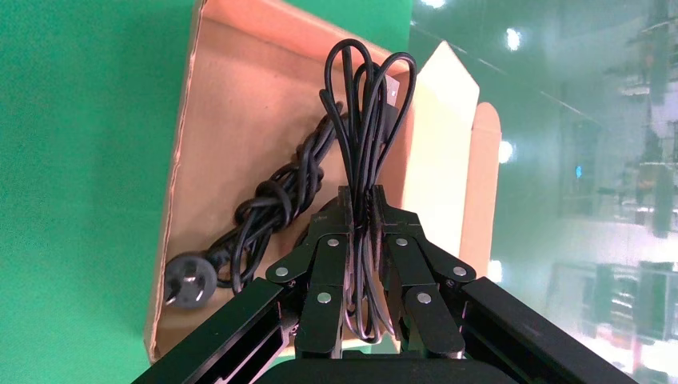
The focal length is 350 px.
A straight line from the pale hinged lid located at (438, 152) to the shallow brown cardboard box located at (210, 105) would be 10 inches long.
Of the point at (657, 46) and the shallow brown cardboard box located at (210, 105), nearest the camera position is the shallow brown cardboard box located at (210, 105).
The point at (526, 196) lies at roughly 20 inches from the camera.
